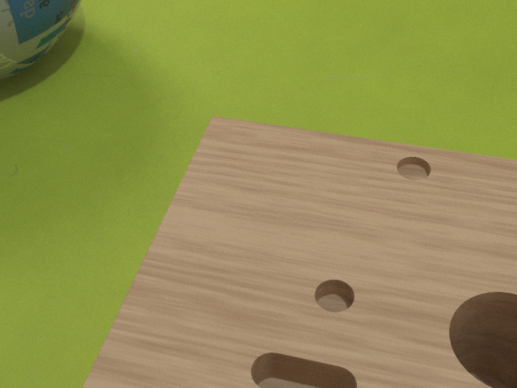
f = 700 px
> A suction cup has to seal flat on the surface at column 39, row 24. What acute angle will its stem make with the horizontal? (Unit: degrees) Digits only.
18
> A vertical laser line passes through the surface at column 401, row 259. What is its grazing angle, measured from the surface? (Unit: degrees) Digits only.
90
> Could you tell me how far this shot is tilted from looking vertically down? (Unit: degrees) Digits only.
43
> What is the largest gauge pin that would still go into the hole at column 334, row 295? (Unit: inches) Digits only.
0.5
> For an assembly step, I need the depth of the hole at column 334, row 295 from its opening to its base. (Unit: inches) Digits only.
0.4
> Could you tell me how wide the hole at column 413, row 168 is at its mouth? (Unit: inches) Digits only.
0.5
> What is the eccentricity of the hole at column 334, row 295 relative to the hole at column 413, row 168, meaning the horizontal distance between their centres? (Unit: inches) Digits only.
2.8
